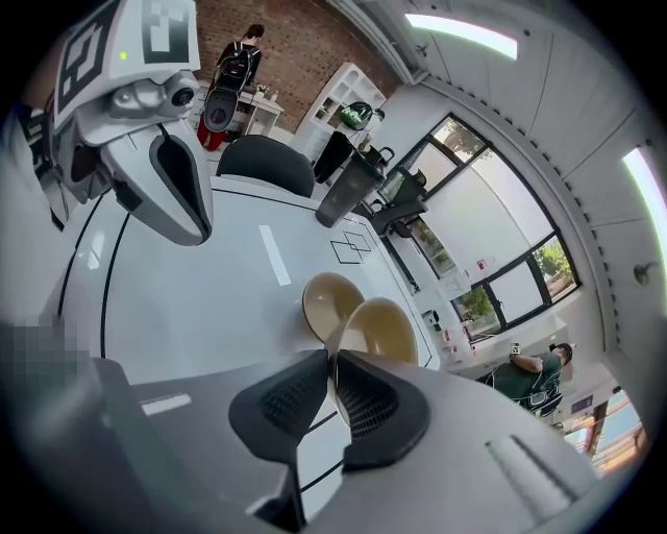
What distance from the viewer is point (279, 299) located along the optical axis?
0.769 ft

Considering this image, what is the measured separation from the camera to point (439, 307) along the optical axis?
2123 mm

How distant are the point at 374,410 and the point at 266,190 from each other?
1.421 ft

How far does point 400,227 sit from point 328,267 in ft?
7.246

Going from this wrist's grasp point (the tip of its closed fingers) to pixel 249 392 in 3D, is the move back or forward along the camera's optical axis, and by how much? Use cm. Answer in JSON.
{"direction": "back", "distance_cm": 5.8}

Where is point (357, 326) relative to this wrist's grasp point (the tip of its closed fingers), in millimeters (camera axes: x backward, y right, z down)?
(-48, 32, 4)

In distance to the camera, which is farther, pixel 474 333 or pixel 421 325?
pixel 474 333

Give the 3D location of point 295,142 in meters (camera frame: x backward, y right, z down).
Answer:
(-2.270, -0.665, -2.257)

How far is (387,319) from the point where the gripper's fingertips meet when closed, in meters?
0.079

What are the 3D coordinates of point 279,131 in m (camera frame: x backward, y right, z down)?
(-2.128, -0.929, -2.416)

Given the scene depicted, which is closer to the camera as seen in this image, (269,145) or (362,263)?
(362,263)

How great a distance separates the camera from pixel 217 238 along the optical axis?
217 millimetres

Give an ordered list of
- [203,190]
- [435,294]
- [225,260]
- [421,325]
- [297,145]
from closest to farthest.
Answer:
1. [203,190]
2. [225,260]
3. [421,325]
4. [435,294]
5. [297,145]

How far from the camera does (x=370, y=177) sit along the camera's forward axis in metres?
0.305

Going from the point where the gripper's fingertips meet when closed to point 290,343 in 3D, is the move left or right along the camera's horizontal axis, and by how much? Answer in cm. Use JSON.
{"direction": "left", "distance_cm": 5.4}

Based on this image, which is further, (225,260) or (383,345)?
(225,260)

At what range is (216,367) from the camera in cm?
13.8

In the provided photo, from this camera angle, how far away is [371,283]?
1.328 feet

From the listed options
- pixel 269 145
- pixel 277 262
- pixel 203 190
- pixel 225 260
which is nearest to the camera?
pixel 203 190

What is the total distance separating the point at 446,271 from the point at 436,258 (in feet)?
0.969

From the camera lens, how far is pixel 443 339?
2037 millimetres

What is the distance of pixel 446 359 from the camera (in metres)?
1.969

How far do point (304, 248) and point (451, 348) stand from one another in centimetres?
276.4

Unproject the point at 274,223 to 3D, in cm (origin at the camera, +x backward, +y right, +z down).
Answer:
(-30.9, -12.2, -9.9)

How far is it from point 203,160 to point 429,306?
8.327ft

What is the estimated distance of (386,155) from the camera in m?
2.518

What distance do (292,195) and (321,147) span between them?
8.570 ft
